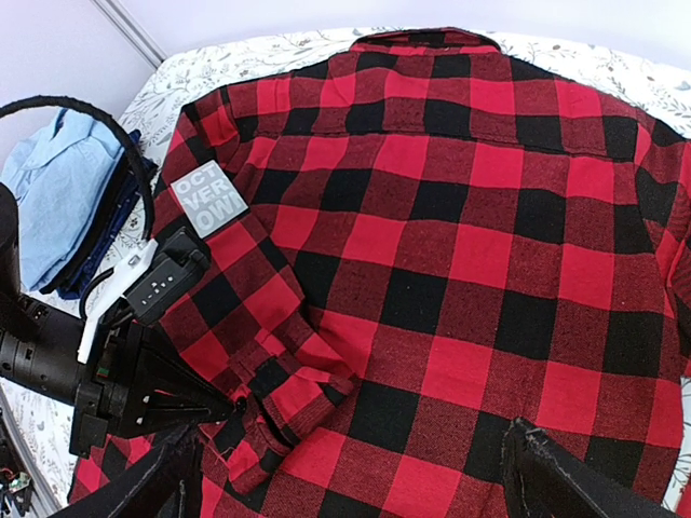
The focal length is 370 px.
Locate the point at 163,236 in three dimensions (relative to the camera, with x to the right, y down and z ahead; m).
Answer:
(-0.169, -0.019, 0.311)

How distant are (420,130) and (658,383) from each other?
26.0cm

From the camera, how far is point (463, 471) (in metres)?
0.189

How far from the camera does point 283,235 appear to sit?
304 mm

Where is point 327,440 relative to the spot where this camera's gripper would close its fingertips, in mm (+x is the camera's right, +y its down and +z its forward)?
(-15, 71, 133)

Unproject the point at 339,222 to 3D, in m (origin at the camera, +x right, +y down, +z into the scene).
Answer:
(-0.006, -0.027, 0.287)

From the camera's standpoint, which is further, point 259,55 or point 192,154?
point 259,55

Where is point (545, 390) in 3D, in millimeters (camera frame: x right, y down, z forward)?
(120, 80, 190)

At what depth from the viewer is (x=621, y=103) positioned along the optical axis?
0.236 m

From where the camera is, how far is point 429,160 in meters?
0.284

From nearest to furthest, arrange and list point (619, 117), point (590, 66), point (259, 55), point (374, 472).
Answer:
point (374, 472) → point (619, 117) → point (590, 66) → point (259, 55)

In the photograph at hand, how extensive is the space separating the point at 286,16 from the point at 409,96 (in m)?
0.285

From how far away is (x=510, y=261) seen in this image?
0.760ft

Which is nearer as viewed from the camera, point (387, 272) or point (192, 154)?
point (387, 272)

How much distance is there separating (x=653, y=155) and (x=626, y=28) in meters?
0.164

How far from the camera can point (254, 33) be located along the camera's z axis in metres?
0.497

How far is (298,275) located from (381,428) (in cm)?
12.8

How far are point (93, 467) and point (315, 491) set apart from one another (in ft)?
0.873

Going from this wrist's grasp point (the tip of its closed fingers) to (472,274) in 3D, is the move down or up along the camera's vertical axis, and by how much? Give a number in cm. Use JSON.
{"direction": "up", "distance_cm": 4.0}

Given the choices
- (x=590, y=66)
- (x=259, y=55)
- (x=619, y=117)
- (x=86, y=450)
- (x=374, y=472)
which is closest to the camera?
(x=86, y=450)

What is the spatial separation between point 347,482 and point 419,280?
147 millimetres

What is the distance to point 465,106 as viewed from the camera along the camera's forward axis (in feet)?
0.933

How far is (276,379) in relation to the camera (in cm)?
22.1

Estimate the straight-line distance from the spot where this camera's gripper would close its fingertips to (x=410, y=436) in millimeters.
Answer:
138

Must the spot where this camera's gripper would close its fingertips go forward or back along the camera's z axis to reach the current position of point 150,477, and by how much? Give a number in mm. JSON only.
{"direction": "back", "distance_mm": 29}

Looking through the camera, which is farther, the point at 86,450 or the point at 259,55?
the point at 259,55

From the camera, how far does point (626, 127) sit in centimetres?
22.3
